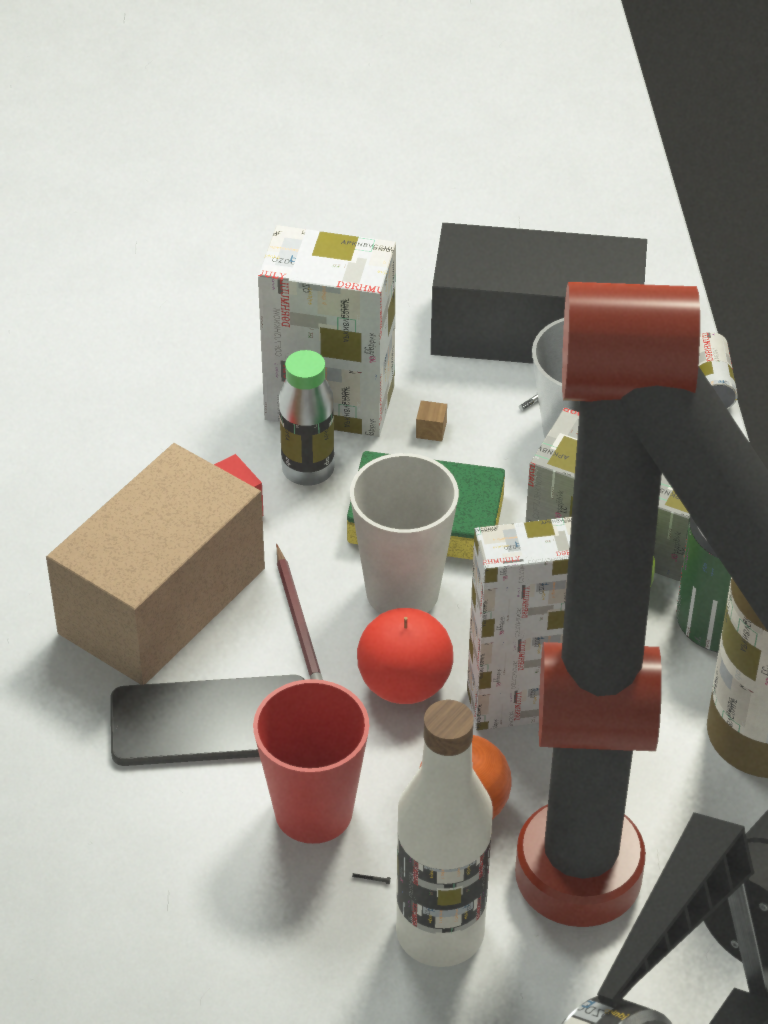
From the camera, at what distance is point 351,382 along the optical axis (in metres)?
1.87

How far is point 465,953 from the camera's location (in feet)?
5.16

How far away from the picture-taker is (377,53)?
225.8 centimetres

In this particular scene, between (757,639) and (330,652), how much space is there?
0.34 meters

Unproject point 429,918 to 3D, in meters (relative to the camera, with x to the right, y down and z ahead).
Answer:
(0.030, 0.264, 1.536)

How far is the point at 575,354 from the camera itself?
129.8 cm

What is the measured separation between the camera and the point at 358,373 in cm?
186.2

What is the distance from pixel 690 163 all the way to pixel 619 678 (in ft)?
6.99

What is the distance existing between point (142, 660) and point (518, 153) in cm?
68.7

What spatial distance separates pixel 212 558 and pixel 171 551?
0.04 metres

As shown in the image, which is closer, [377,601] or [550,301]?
[377,601]

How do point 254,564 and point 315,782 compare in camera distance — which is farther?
point 254,564

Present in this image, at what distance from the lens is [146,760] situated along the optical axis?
5.523 feet

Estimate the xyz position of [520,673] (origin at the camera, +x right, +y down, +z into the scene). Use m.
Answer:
(0.096, 0.114, 1.668)

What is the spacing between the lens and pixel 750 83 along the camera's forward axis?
3.59 m

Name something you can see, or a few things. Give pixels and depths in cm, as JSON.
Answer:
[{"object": "box", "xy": [514, 617], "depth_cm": 162.1}, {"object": "pencil", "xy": [298, 616], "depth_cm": 177.2}]

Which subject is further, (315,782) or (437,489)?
(437,489)

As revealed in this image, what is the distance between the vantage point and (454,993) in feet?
5.13
